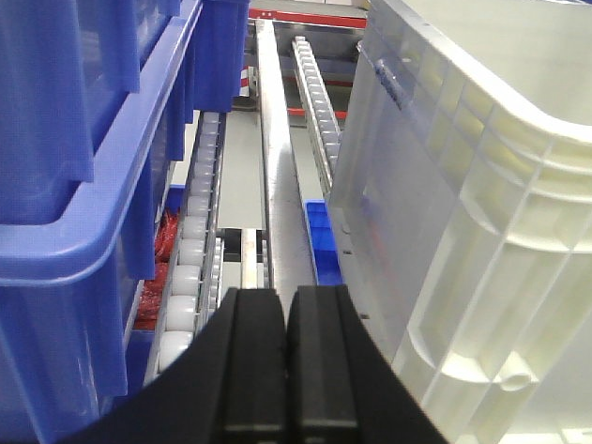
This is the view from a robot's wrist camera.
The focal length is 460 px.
Which sits further from the lens, pixel (163, 146) or pixel (83, 354)? Answer in a sentence.
That's pixel (163, 146).
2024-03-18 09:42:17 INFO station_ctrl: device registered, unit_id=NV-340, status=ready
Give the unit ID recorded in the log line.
NV-340
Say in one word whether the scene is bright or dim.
Bright
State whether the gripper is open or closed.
The gripper looks closed, with its two dark fingers almost touching.
Please report the distance between the lens and pixel (570, 58). Give it in millimeters. Tell me briefly.
Looks like 419 millimetres.
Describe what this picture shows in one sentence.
A dark gripper points into the gap between a blue plastic bin and an off-white one, where metal rails and a row of pale rollers can be seen.
Length of the straight line joining pixel (570, 58) and the tote wall located at (485, 240) (millimeters)? Tell me briefly.
309 millimetres or so.
how far pixel (64, 295) from pixel (437, 287)
Give it in millimeters. Answer in a sentence.
The distance is about 178 millimetres.
